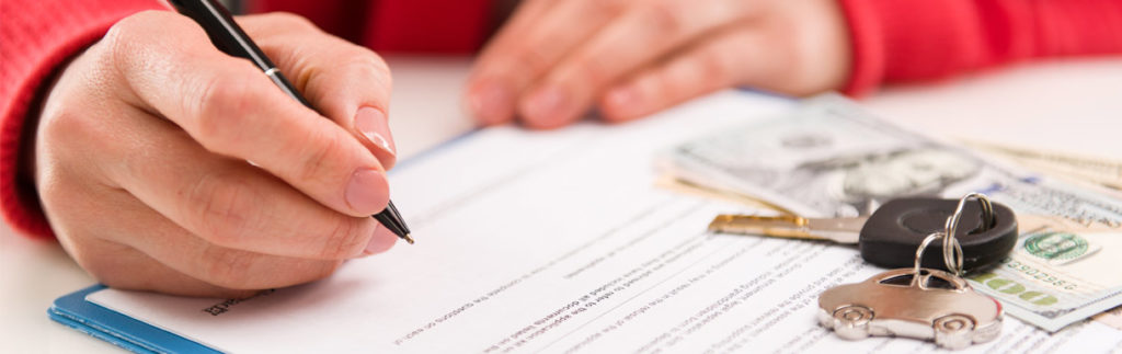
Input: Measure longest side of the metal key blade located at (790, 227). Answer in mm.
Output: 38 mm
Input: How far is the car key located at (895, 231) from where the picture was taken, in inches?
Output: 14.7 in
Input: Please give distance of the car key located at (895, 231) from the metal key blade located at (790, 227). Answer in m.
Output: 0.031 m
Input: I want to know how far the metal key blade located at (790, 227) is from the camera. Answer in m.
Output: 0.396 m
